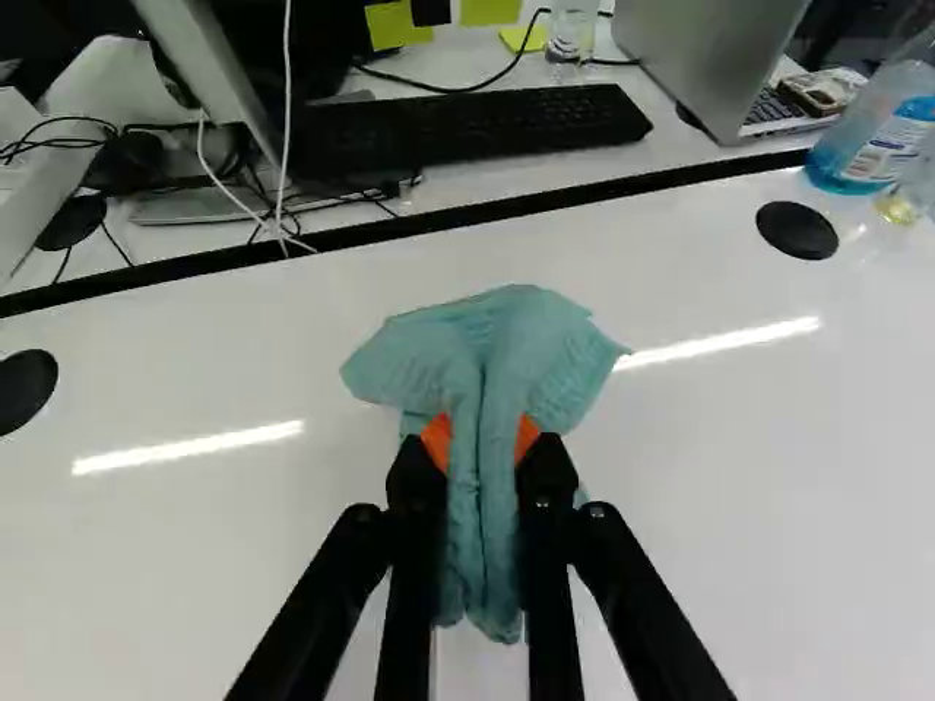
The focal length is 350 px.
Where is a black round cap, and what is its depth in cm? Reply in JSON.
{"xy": [794, 227], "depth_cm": 39.3}
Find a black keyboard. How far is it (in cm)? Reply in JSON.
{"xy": [377, 135], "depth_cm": 41.0}
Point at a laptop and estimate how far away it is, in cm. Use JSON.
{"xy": [712, 51], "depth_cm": 40.6}
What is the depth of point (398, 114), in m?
0.430
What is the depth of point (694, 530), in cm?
26.2
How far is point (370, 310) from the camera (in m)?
0.352
